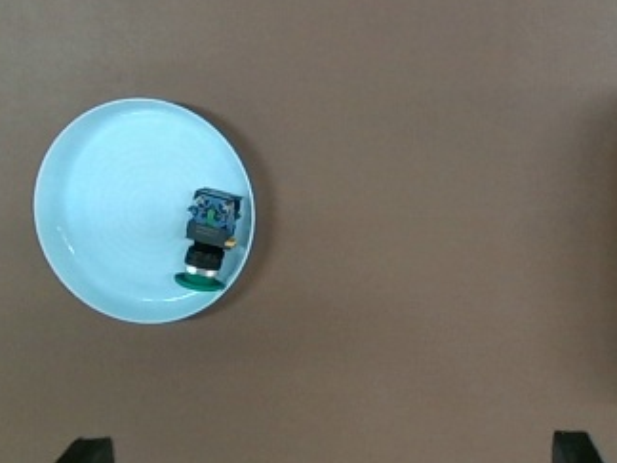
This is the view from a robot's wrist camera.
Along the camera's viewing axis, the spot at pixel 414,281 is 60.4 centimeters out.
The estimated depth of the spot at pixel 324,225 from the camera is 61.0 centimeters.
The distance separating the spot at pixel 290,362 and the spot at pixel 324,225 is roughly 12.1 centimeters.
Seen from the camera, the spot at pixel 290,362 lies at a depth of 63.6 centimeters.
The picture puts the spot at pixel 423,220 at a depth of 59.4 centimeters.
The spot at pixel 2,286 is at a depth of 67.3 centimeters.
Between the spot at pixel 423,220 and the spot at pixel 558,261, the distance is 11.4 centimeters.
